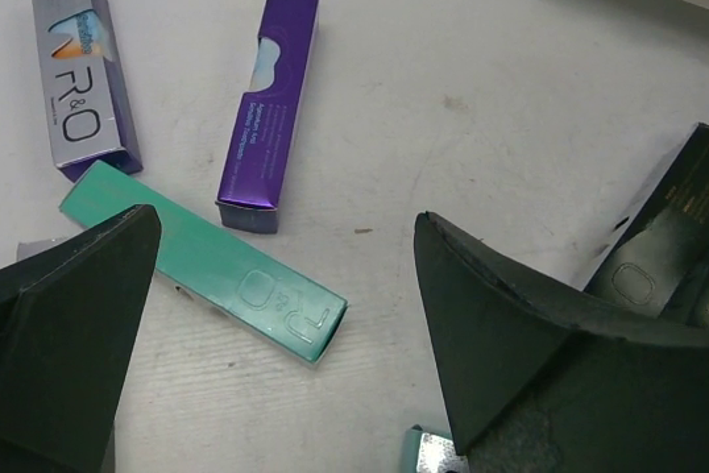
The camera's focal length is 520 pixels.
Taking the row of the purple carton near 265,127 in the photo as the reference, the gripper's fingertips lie below it.
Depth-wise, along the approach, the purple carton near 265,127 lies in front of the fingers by 0.16 metres.
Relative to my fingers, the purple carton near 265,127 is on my left.
